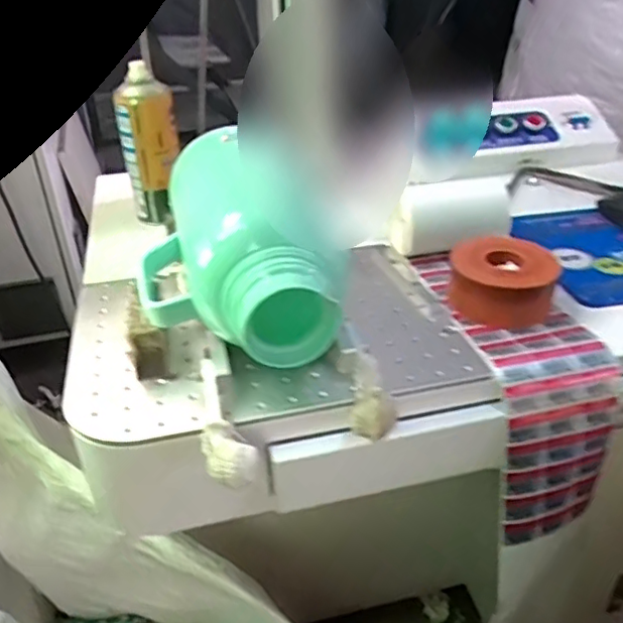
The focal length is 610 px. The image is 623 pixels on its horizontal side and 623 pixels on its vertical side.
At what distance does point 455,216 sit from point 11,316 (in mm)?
1147

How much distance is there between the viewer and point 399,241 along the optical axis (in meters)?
0.699

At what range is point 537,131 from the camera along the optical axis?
0.977 meters

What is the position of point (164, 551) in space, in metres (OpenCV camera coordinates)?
(-0.154, 0.252, 0.641)

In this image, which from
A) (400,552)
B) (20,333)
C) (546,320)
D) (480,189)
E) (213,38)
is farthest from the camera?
(213,38)

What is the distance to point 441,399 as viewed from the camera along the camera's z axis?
505 mm

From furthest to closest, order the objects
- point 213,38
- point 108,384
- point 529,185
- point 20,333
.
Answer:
point 213,38, point 20,333, point 529,185, point 108,384

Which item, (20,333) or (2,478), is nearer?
(2,478)

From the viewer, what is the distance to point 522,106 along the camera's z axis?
1006 mm

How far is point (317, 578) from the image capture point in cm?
109.9

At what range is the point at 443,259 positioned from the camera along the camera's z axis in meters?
0.666

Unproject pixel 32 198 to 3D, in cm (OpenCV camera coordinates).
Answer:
(-61.6, -25.1, 135.1)

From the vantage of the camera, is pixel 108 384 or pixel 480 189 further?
pixel 480 189

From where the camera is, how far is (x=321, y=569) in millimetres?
1095

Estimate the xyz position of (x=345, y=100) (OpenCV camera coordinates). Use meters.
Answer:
(0.048, -0.300, 0.868)

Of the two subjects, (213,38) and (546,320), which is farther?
(213,38)

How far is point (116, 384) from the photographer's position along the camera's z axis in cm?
50.9

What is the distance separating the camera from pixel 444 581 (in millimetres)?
1078

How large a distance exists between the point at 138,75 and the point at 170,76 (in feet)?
5.342

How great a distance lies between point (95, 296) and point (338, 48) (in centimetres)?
45.5

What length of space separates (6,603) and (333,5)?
924mm

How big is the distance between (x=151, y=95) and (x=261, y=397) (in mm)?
414

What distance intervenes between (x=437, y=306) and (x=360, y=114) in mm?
386
